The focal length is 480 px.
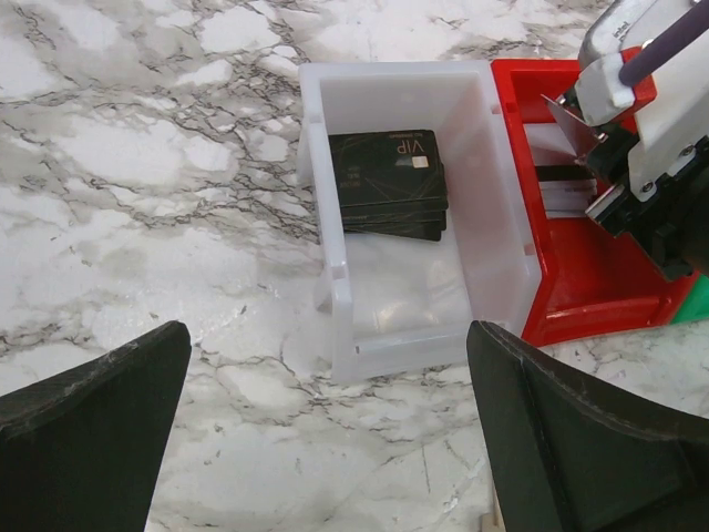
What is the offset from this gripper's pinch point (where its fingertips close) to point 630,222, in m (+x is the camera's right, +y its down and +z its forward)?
(0.130, -0.040, 0.063)

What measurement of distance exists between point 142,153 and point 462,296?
24.2cm

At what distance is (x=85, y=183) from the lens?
0.31 meters

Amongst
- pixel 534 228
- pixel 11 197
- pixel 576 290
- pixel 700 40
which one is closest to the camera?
pixel 700 40

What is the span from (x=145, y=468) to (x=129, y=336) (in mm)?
203

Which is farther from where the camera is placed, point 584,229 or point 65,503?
point 584,229

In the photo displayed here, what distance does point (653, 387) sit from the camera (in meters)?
0.35

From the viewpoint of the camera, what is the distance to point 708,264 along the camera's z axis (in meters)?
0.20

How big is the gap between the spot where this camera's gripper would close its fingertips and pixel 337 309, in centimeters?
10.1

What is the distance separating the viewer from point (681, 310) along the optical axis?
32.7cm

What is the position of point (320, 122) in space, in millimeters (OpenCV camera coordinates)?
(-19, -80, 269)

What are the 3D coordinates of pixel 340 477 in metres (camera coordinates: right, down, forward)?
(-0.009, 0.133, 0.300)

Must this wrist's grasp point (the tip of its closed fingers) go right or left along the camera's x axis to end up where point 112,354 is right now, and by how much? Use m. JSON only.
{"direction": "left", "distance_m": 0.049}

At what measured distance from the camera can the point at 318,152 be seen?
0.27 m

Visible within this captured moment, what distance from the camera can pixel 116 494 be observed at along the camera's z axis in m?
0.10

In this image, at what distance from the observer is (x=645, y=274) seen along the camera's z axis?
33.7 centimetres

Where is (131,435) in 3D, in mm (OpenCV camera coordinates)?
(-50, 38, 107)

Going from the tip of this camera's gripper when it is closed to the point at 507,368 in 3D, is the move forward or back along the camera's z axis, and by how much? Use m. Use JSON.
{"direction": "back", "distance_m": 0.034}

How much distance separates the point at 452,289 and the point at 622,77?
20.2cm

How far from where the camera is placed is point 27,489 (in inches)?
2.84

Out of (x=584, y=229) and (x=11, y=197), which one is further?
(x=584, y=229)

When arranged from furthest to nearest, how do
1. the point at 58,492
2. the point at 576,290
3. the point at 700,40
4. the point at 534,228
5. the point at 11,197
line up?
1. the point at 576,290
2. the point at 11,197
3. the point at 534,228
4. the point at 700,40
5. the point at 58,492

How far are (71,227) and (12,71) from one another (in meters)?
0.12

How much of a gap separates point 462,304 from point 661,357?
6.51 inches

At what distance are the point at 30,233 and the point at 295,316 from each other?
0.573 ft

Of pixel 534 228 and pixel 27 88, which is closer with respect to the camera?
pixel 534 228

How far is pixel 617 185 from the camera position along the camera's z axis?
8.33 inches
